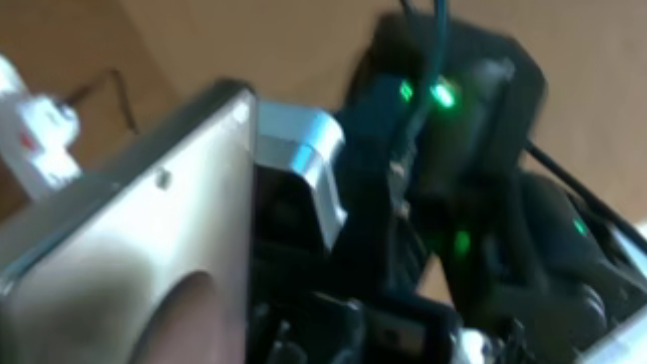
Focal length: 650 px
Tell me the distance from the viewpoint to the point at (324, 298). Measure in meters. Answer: I'd say 0.210 meters.
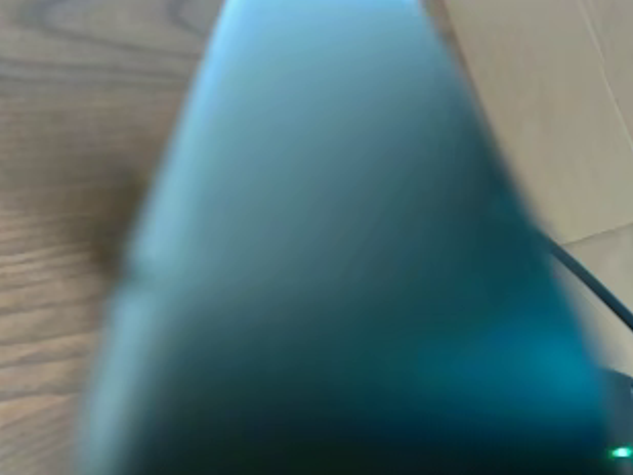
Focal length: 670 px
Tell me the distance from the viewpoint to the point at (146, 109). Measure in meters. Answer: I'd say 0.490 meters.
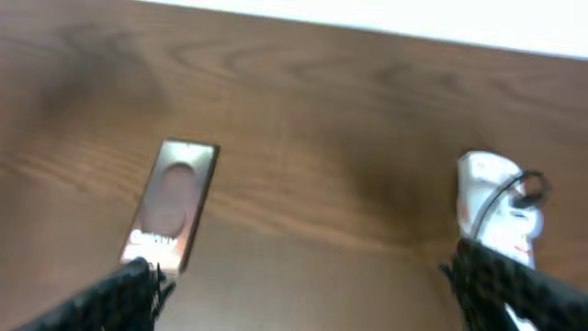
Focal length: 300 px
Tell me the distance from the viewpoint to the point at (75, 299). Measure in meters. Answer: I'd say 0.066 meters.
